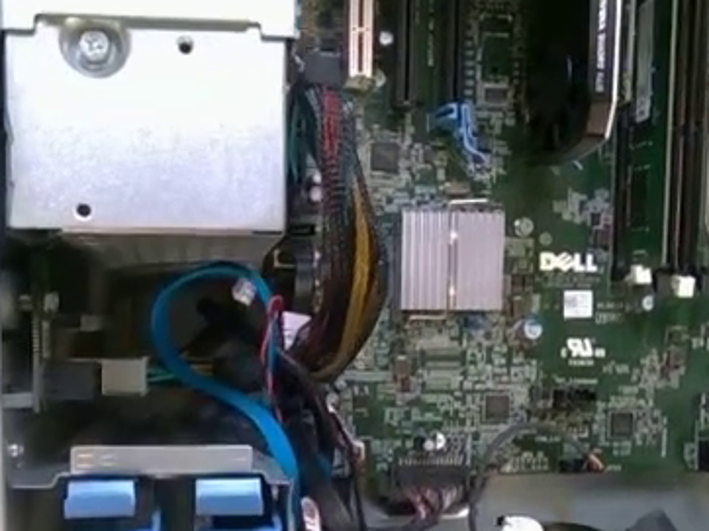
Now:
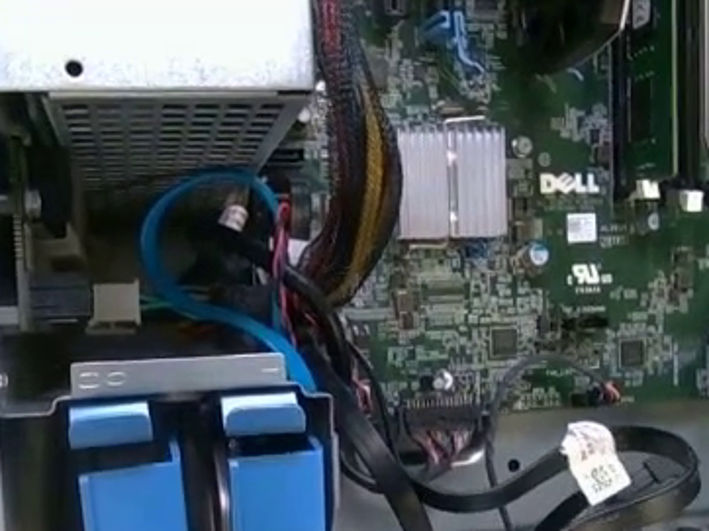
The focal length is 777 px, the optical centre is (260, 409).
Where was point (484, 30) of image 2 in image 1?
[493, 117]
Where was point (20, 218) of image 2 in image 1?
[39, 316]
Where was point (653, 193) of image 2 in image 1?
[645, 278]
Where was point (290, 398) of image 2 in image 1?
[254, 485]
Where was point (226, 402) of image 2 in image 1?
[199, 485]
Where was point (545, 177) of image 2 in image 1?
[545, 255]
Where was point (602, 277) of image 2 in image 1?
[595, 351]
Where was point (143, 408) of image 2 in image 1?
[130, 487]
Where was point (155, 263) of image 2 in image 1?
[163, 341]
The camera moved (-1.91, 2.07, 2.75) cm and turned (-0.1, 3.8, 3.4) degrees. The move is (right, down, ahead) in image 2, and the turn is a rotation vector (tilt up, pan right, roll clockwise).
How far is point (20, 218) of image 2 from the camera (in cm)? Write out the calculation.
Same point in image 1: (39, 316)
Lens distortion: small
Corrected for the turn = (39, 316) rotated by (0.1, -3.8, -3.4) degrees = (-23, 328)
Parallax in y = 328 - 218 = 110 px
Pixels from centre = 328 - 409 = -81 px
Depth = (focal length · move down - pixels from centre · move ahead) / parallax = (777 · 2.07 - (-81) · 2.75) / 110 = (1608.39 - (-222.75)) / 110 = 1831.14 / 110 = 16.6 cm
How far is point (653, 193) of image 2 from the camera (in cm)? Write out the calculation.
Same point in image 1: (645, 278)
Lens distortion: small
Corrected for the turn = (645, 278) rotated by (0.1, -3.8, -3.4) degrees = (575, 260)
Parallax in x = 575 - 653 = -78 px
Pixels from centre = 575 - 260 = 315 px
Depth = (focal length · move right - pixels from centre · move ahead) / parallax = (777 · (-1.91) - 315 · 2.75) / (-78) = (-1484.07 - 866.25) / (-78) = -2350.32 / (-78) = 30.1 cm
